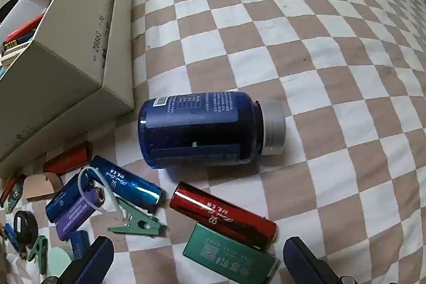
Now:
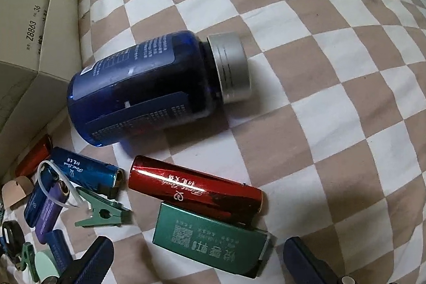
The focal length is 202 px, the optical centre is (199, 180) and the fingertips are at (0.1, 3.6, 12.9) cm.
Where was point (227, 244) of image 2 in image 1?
[245, 262]
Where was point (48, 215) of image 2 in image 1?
[77, 216]
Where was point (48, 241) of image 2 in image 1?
[71, 239]
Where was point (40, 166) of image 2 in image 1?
[82, 170]
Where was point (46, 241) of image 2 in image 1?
[68, 238]
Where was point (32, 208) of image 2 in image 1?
[58, 205]
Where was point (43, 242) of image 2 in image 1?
[64, 239]
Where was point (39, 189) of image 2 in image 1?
[74, 190]
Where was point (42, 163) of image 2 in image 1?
[85, 168]
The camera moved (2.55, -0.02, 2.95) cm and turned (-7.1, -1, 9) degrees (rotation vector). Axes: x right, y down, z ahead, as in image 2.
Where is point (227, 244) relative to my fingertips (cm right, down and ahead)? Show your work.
Same point in image 1: (245, 262)
Lens distortion: too large to triangulate
Estimated depth: about 10.0 cm
Right of the camera: about 1.5 cm
Down from the camera: about 3.3 cm
From the fingertips = (right, down, depth) - fingertips = (1.5, 3.3, 10.0) - (0.1, 3.6, 12.9) = (1.4, -0.3, -2.9) cm
Between the fingers? maybe
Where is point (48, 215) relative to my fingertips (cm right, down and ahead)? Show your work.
Same point in image 1: (77, 216)
Lens distortion: too large to triangulate
Estimated depth: about 14.3 cm
Right of the camera: about -13.6 cm
Down from the camera: about 3.2 cm
From the fingertips = (right, down, depth) - fingertips = (-13.6, 3.2, 14.3) - (0.1, 3.6, 12.9) = (-13.7, -0.4, 1.4) cm
Between the fingers? no
